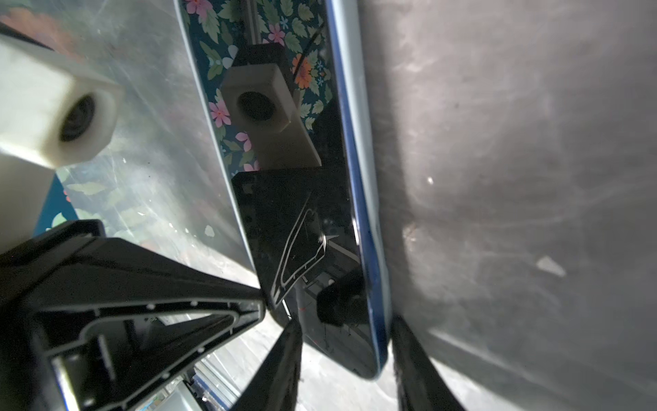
The distance from the camera to the spot at (x=222, y=138) comes out to 84 mm.
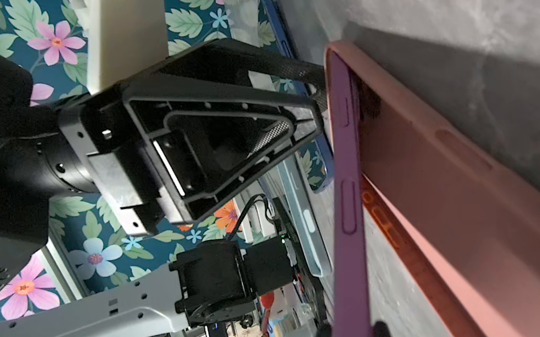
The distance from the camera to the spot at (x=346, y=160) comes out to 98 mm.
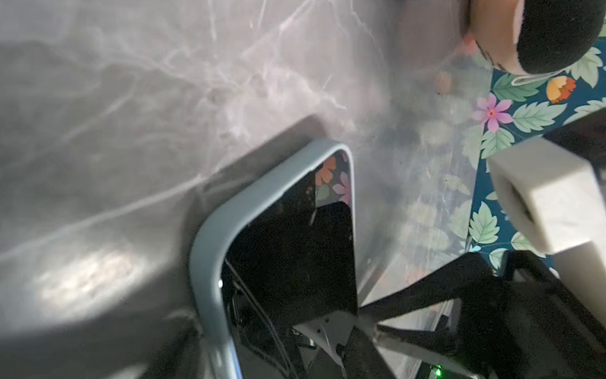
The distance from the camera to the spot at (x=59, y=247) comes out to 62 mm.
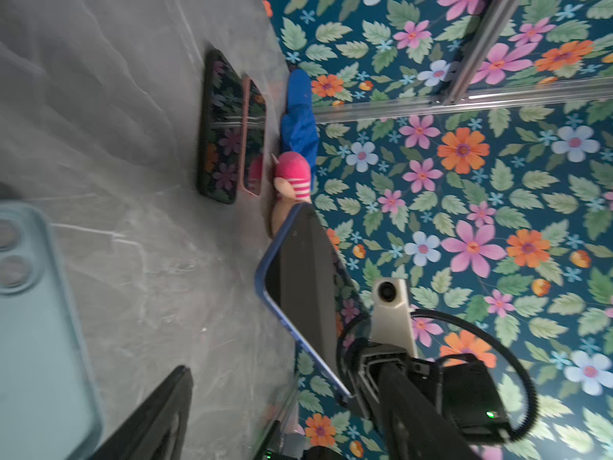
The distance from the camera to the spot at (x=468, y=339) comes out to 673 mm.
